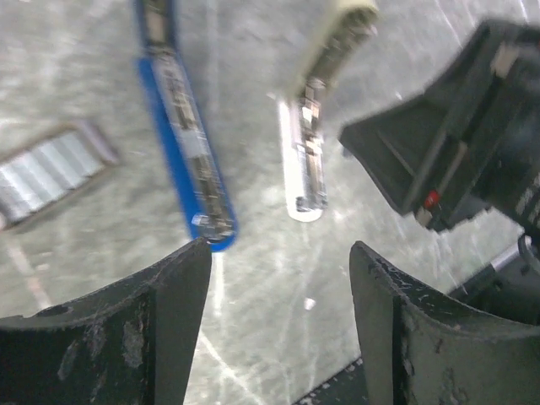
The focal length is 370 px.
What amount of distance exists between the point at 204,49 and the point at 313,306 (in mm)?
232

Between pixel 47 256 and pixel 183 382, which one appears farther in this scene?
pixel 47 256

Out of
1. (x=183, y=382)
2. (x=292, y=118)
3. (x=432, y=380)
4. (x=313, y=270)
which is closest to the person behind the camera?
(x=432, y=380)

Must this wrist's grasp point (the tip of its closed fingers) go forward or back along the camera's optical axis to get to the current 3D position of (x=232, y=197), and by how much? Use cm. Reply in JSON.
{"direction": "forward", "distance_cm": 14.7}

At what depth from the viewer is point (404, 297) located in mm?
85

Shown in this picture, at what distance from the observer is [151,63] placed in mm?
255

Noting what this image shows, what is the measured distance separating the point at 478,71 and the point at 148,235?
9.13 inches

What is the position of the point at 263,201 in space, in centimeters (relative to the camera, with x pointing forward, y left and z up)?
(30.5, 0.4, 0.1)

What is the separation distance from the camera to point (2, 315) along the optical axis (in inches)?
9.62

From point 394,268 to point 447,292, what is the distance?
12.51 inches

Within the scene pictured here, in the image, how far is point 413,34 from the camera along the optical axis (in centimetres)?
35.9

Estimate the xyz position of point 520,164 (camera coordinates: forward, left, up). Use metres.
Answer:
(0.145, -0.105, 0.016)

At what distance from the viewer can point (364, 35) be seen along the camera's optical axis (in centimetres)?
22.0

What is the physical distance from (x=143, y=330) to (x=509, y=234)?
17.68 inches

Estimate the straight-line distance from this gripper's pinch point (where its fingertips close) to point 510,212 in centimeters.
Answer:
10.4

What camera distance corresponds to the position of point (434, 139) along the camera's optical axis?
16.7 cm

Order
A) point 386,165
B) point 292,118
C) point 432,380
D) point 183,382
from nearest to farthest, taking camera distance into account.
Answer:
point 432,380
point 183,382
point 386,165
point 292,118

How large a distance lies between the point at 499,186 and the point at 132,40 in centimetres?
25.8

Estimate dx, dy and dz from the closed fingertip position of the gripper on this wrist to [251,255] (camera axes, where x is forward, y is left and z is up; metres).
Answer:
(0.152, 0.018, -0.025)

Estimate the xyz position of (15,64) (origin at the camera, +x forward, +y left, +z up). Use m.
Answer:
(0.247, 0.165, 0.090)

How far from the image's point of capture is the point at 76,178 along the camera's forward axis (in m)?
0.253

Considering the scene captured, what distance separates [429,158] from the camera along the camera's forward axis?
0.170m

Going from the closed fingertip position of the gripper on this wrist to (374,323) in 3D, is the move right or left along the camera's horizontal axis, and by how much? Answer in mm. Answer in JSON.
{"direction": "right", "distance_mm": 26}

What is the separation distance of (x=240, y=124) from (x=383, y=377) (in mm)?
239

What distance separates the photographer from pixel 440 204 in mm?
170

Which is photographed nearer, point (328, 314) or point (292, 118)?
point (292, 118)

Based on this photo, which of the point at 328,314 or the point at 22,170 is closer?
the point at 22,170
